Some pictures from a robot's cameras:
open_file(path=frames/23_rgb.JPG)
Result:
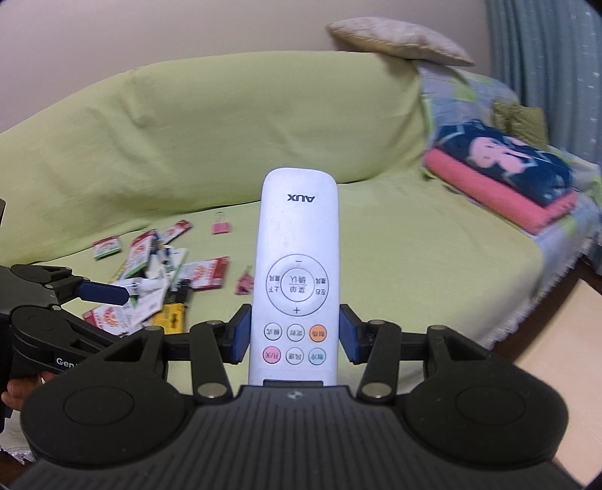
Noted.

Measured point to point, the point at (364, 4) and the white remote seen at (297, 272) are 46 inches apart.
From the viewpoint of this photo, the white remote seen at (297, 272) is 5 inches away.
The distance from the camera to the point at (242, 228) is 25 inches.
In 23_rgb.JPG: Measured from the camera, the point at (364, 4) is 31 inches away.
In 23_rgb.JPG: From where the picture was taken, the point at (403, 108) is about 30 inches away.
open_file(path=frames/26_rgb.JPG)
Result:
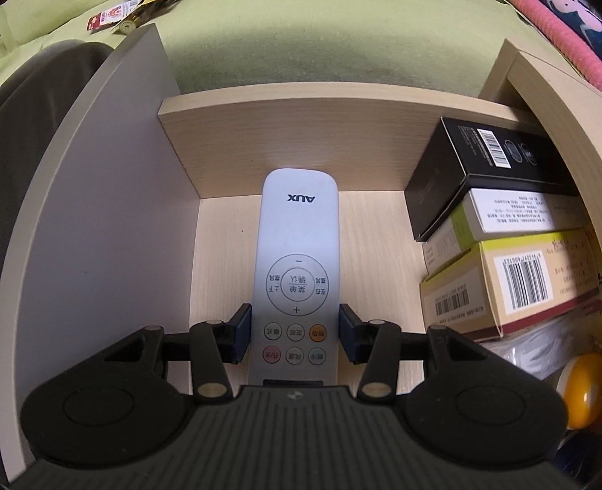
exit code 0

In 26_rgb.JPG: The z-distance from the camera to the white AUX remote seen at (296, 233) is 5 inches.
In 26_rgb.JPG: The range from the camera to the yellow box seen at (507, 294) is 3 inches.
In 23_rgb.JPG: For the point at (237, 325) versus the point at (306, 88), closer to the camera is the point at (237, 325).
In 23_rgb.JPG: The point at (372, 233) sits 22 inches from the camera.
